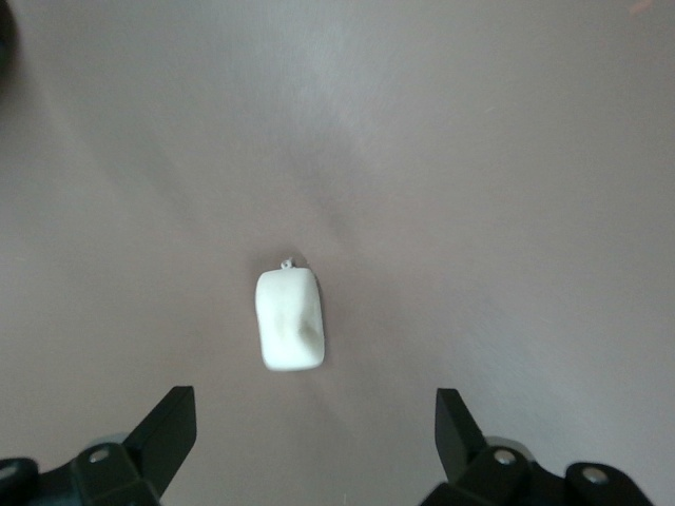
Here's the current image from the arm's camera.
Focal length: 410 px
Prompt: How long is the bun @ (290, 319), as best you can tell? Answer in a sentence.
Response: The real-world length of the bun @ (290, 319) comes to approximately 7.1 centimeters.

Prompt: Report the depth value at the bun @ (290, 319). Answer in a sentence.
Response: The distance between the lens and the bun @ (290, 319) is 24.5 centimeters.

